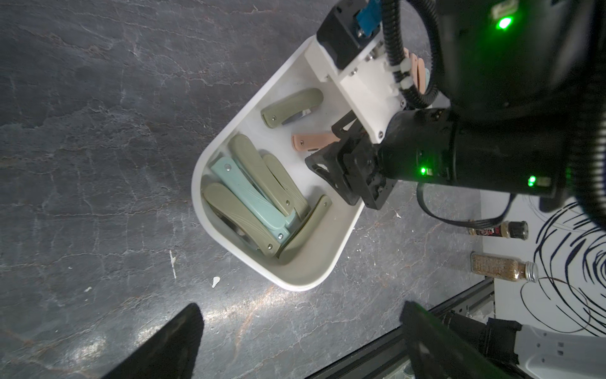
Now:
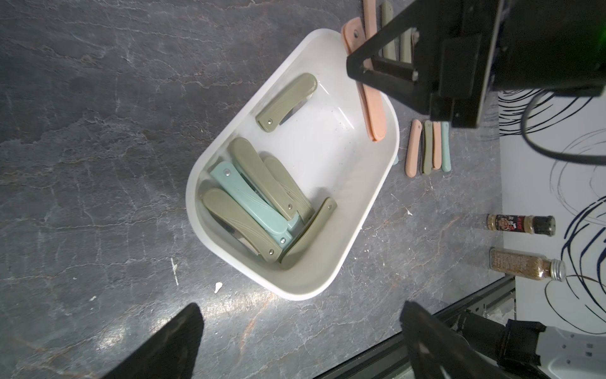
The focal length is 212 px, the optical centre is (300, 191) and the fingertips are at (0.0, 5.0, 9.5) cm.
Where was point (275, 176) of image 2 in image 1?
[274, 173]
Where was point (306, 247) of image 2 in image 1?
[303, 243]
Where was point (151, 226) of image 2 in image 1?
[151, 217]
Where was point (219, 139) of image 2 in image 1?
[222, 134]
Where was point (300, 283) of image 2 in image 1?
[299, 276]
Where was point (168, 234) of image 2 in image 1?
[167, 226]
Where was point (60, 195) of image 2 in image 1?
[60, 182]
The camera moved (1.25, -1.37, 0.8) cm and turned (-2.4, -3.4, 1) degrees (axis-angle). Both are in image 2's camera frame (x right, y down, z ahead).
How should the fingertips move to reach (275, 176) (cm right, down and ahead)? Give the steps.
In image 1: (274, 173)
Lens distortion: small, but non-square pixels can throw off triangulation
Estimated depth ≈ 24.2 cm
Right of the camera = (x − centre x) × depth / focal length = (275 − 300) × 24.2 / 212 = -2.9 cm
Down from the camera = (y − centre y) × depth / focal length = (176 − 191) × 24.2 / 212 = -1.7 cm
From the fingertips = (right, down, depth) − fingertips = (-2.9, -1.7, 24.2) − (0.0, 5.0, 9.5) = (-2.9, -6.7, 14.7) cm
If I closed now, would that point be between the fingertips? no
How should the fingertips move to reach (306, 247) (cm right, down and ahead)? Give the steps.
In image 1: (303, 243)
Lens distortion: small
Without the rotation = (303, 243) rotated by (2.4, 3.4, -1) degrees = (316, 234)
Shift in y = 234 − 247 = -13 px
Pixels from centre = 234 − 191 = 43 px
Depth = (focal length × move down − pixels from centre × move ahead) / shift = (212 × (-1.37) − 43 × 0.8) / (-13) = (-290.44 − 34.4) / (-13) = -324.84 / (-13) = 25.0 cm
Right of the camera ≈ 0.8 cm
Down from the camera ≈ 6.2 cm
From the fingertips = (right, down, depth) − fingertips = (0.8, 6.2, 25.0) − (0.0, 5.0, 9.5) = (0.8, 1.2, 15.5) cm
If I closed now, would that point be between the fingertips? no
